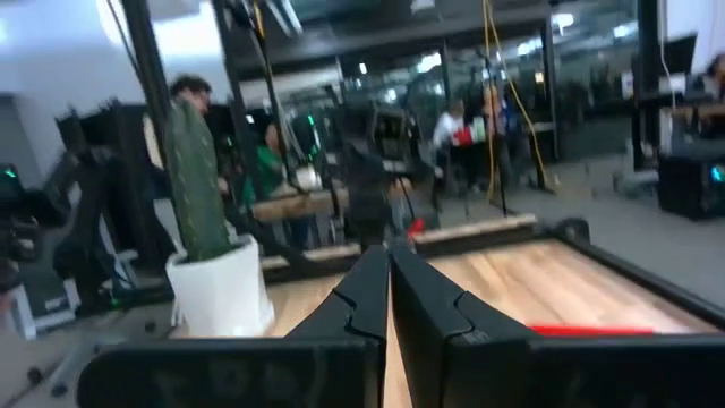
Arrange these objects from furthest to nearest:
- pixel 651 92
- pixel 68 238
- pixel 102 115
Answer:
pixel 651 92 > pixel 102 115 > pixel 68 238

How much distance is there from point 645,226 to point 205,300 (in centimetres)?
345.8

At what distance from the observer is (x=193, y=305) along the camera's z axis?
0.527 metres

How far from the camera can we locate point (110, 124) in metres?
3.259

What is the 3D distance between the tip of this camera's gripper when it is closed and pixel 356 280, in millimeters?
31

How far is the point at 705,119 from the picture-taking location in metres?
3.027

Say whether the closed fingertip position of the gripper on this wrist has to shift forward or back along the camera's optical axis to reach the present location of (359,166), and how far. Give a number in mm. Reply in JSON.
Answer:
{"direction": "forward", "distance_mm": 368}

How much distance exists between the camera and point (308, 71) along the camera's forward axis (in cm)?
445.9

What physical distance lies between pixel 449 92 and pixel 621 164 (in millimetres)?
2278

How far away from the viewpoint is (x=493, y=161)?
4.355m

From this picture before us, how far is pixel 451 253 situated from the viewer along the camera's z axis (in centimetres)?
76.4

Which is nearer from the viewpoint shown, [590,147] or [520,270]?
[520,270]

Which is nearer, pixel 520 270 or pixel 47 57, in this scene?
pixel 520 270

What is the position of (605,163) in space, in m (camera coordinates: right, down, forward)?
(3.042, -0.461, 4.543)

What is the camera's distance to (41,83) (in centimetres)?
340.1

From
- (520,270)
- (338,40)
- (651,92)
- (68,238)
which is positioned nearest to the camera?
(520,270)

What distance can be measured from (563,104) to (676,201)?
1861 mm

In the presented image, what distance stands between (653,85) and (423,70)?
236.9cm

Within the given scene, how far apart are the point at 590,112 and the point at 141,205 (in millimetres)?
4987

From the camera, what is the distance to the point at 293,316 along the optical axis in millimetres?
612

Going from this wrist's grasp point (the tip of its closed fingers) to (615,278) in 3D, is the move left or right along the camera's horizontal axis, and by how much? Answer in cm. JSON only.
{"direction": "right", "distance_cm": 37.4}

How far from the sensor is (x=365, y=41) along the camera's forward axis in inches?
172.88

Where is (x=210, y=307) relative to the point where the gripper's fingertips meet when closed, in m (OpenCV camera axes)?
(-0.224, 0.133, 0.413)

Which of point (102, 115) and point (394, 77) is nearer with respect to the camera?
point (102, 115)

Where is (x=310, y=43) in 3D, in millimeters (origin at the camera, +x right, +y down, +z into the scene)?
(-592, -1876, 4390)

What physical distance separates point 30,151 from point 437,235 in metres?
4.246

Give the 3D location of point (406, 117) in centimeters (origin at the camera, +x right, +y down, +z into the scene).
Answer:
(6.5, -12.0, 53.2)
